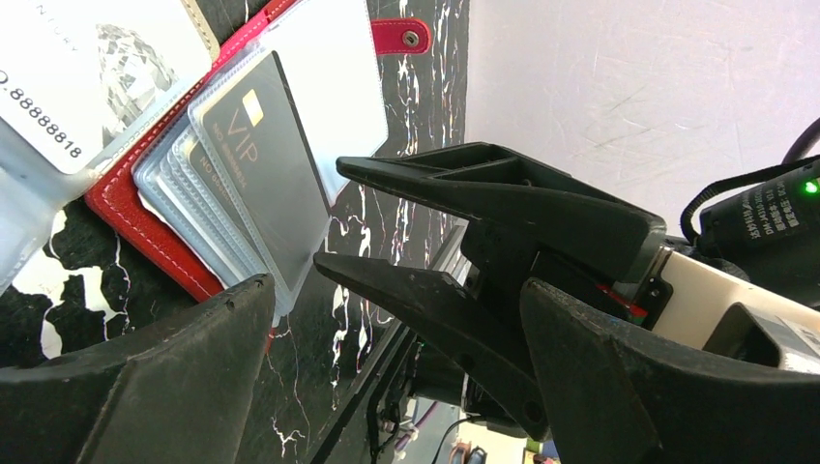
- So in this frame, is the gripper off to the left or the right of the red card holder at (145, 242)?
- Right.
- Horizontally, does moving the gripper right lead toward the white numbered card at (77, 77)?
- No.
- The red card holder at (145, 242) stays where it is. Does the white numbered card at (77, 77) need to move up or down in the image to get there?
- Down.
